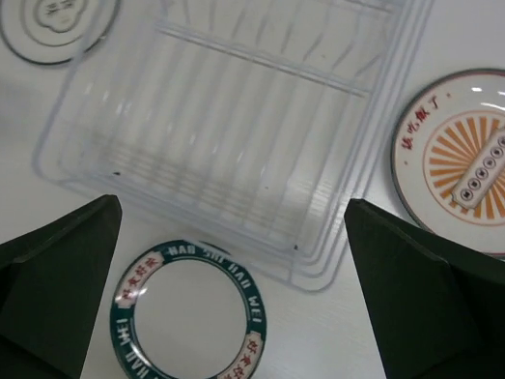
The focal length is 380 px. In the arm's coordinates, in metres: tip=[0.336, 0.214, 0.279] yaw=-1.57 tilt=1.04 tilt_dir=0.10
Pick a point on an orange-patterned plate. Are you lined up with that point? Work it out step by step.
Orange-patterned plate: at (464, 152)
Going straight down, the gripper lands at: (278, 215)
Error right in the picture ≈ 0.206 m
Error up in the picture ≈ 0.065 m
Picture right, in the arm's axes = (cos(yaw), sin(yaw)) = (cos(-1.57), sin(-1.57)) = (0.001, -1.000)
Picture up, in the arm's axes = (-sin(yaw), cos(yaw)) = (1.000, 0.001)
Move = error right × picture right + error up × picture up = 0.206 × (0.001, -1.000) + 0.065 × (1.000, 0.001) = (0.065, -0.206) m
Goal = tip + move = (0.336, 0.214) + (0.065, -0.206) = (0.401, 0.008) m
Distance to move = √(0.065² + (-0.206)²) = 0.216 m
Lined up (within 0.02 m)? 0.216 ≥ 0.02, so no
